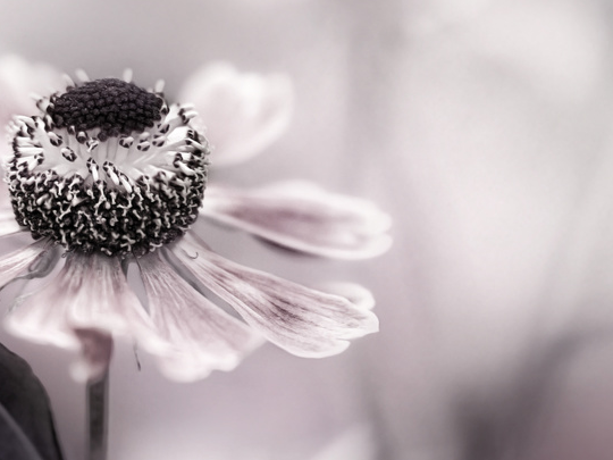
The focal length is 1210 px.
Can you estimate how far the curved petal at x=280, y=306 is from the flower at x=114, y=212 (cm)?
1.8 cm
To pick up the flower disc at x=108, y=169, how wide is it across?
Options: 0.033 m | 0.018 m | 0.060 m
0.018 m
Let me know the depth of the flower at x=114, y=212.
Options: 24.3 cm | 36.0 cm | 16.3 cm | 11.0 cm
11.0 cm
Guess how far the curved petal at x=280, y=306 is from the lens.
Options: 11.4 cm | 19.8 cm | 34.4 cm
11.4 cm
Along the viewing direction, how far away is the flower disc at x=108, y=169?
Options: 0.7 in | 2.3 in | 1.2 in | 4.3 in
4.3 in
